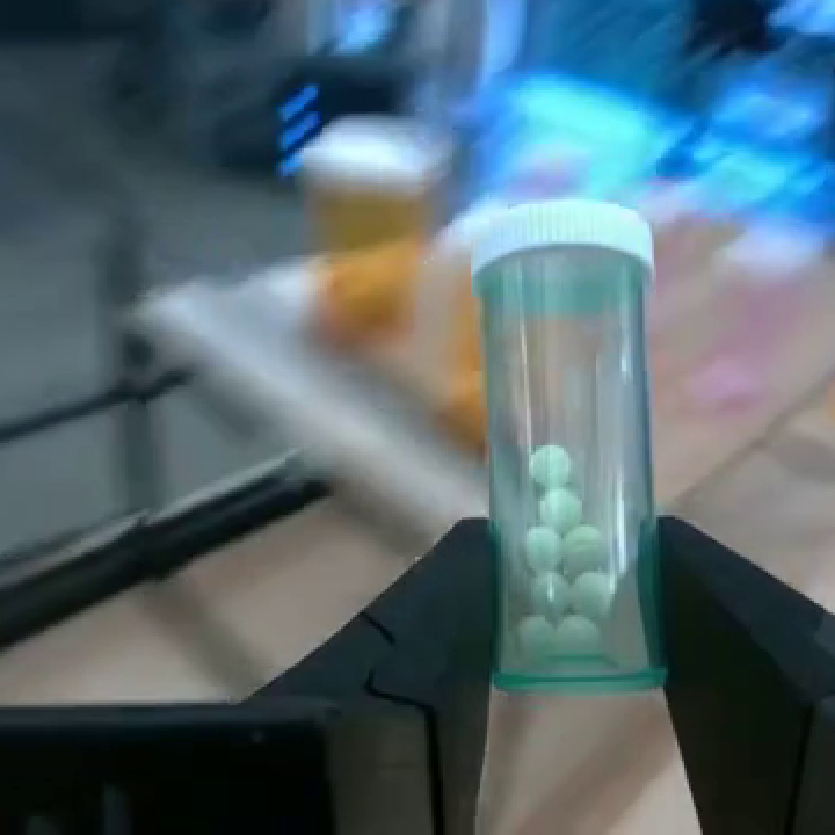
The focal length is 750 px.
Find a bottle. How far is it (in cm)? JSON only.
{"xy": [564, 251], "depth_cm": 10.1}
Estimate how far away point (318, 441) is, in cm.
22.4
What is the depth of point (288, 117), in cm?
303.1
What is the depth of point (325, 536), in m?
0.40
